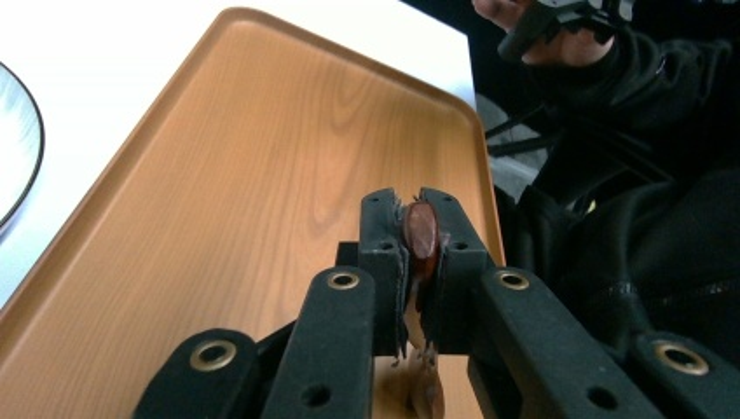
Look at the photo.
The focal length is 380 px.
Q: In this image, is pixel (306,313) over 3 centimeters away from the camera?
A) Yes
B) No
A: A)
Q: Estimate how far from the lens pixel (246,234) is.
A) 71.8 centimeters
B) 12.8 centimeters
C) 22.7 centimeters
D) 40.4 centimeters
A: C)
Q: For this image, determine the depth of pixel (555,393).
A) 22.1 centimeters
B) 13.3 centimeters
C) 4.8 centimeters
D) 8.0 centimeters
A: C)
Q: camera to pixel (531,35) distance pls
A) 15.1 centimeters
B) 23.6 centimeters
C) 36.9 centimeters
A: B)
Q: Which is nearer to the camera, would you say: pixel (369,28) or pixel (573,28)?
A) pixel (573,28)
B) pixel (369,28)
A: A)
Q: Are the camera and pixel (44,226) separated by more than 40 centimeters?
A) No
B) Yes
A: A)
